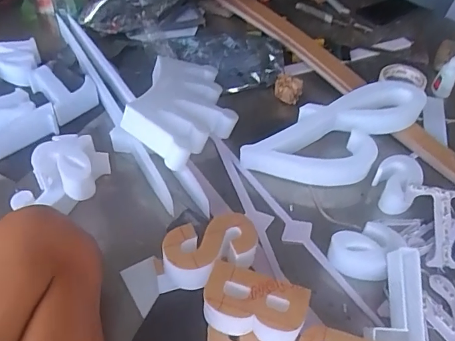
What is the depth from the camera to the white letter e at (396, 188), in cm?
66.5
